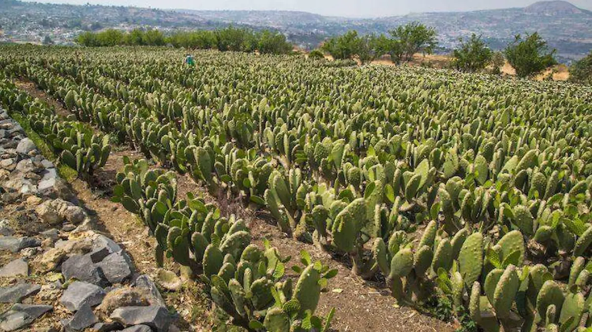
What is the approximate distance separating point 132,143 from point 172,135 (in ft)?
4.31

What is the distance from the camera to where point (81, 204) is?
4934 mm

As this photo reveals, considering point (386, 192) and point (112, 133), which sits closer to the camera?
point (386, 192)

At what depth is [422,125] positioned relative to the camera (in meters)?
7.42

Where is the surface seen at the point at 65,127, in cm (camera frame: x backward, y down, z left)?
(-649, -63, 373)

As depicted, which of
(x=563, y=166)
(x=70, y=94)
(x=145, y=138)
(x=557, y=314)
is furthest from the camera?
(x=70, y=94)

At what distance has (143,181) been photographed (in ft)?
14.7

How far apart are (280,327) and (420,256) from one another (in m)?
1.20

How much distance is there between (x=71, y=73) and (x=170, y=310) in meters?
14.1

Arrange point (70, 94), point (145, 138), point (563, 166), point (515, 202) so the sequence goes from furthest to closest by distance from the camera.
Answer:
1. point (70, 94)
2. point (145, 138)
3. point (563, 166)
4. point (515, 202)

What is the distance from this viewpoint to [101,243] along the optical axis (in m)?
3.46

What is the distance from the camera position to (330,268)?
12.7 feet

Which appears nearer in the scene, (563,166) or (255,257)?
(255,257)

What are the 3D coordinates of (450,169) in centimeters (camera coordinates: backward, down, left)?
(-542, 5, -209)

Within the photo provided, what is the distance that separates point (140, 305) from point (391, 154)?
3.80 meters

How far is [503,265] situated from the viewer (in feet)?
9.53

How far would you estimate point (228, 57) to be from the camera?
2505cm

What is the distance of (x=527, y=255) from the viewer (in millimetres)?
4039

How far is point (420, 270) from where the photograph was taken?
3096 millimetres

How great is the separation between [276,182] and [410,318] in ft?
6.07

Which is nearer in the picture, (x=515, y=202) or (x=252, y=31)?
(x=515, y=202)

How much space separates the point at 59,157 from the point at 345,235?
4.65 meters

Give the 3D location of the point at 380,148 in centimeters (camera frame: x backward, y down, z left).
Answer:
(-590, -25, -124)
